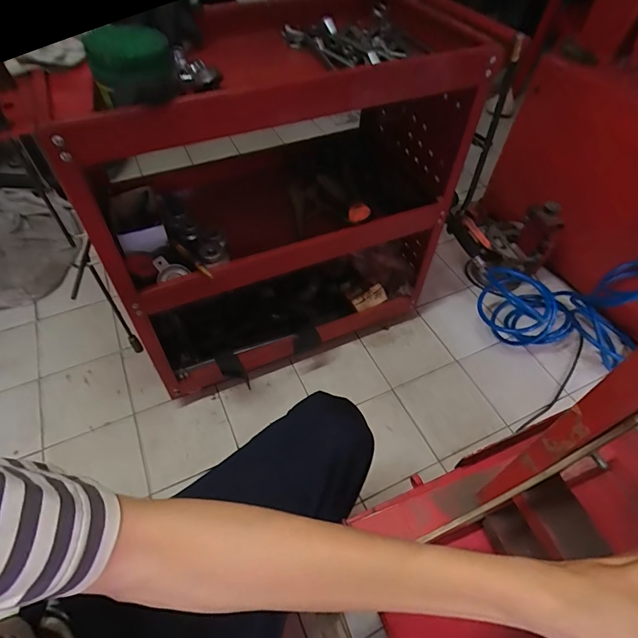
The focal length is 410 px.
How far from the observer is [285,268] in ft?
2.614

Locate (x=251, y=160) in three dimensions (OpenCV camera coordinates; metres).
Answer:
(-0.167, -0.394, 1.015)

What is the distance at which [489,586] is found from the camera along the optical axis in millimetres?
233

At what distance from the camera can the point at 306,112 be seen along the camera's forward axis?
1.882ft

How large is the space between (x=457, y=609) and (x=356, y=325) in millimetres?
889

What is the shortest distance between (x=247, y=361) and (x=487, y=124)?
2.399 ft

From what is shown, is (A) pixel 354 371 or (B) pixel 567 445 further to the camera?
(A) pixel 354 371

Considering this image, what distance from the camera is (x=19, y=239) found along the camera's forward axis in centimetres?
141.6

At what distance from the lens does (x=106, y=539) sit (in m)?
0.251

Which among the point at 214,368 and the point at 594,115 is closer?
the point at 214,368

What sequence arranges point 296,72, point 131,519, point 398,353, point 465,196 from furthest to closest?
point 398,353 → point 465,196 → point 296,72 → point 131,519

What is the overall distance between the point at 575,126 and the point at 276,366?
3.887 feet

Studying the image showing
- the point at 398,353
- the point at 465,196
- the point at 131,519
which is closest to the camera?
the point at 131,519

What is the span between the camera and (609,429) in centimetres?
25.1

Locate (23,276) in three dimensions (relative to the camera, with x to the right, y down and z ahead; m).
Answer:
(-0.941, -0.135, 1.315)

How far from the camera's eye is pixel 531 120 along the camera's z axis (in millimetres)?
1283

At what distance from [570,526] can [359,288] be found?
841 millimetres

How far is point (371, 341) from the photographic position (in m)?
1.170

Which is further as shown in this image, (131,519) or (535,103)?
(535,103)

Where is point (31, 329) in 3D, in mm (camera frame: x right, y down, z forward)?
(-824, 30, 1187)

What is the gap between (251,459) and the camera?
0.517m

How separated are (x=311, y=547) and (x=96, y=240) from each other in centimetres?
57.5

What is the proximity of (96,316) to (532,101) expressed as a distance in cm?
145.6
